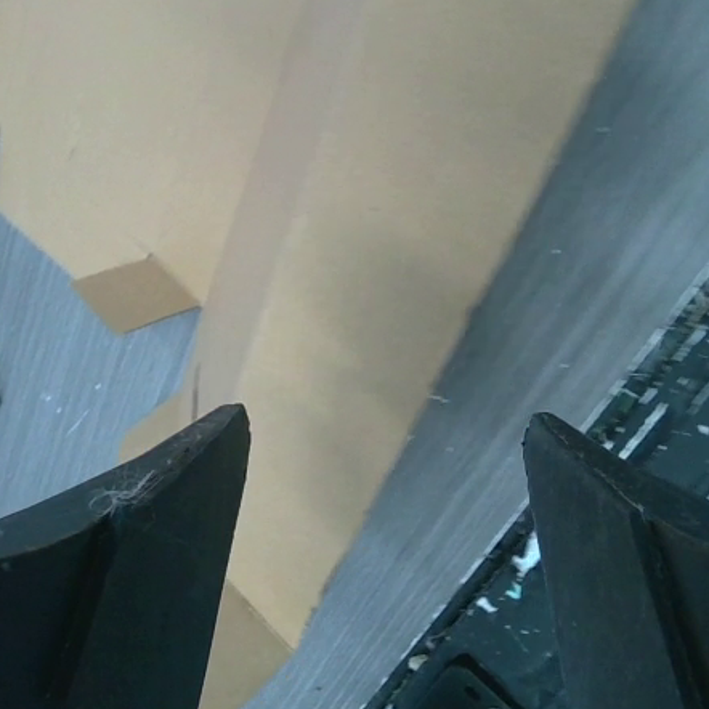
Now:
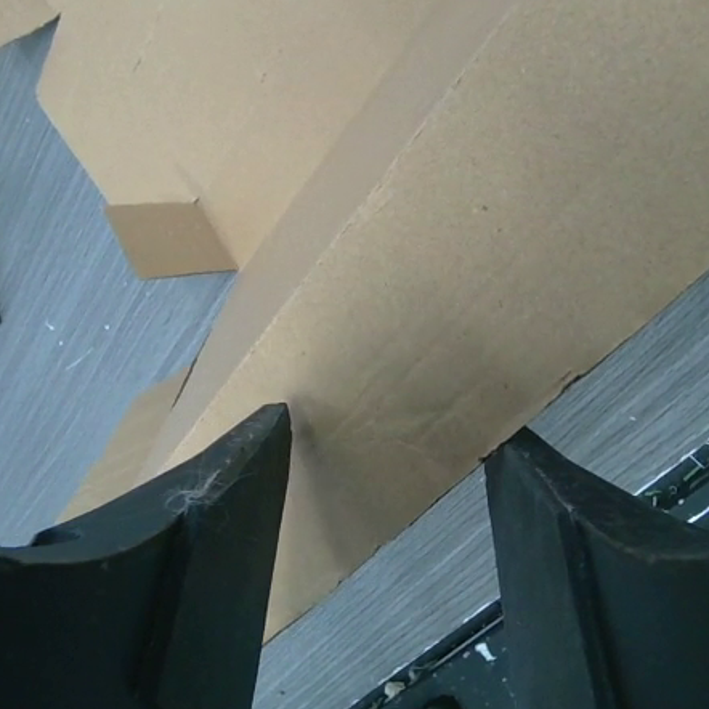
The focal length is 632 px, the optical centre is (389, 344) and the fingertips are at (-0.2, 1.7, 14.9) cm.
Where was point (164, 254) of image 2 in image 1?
[133, 308]
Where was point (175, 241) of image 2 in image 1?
[140, 295]
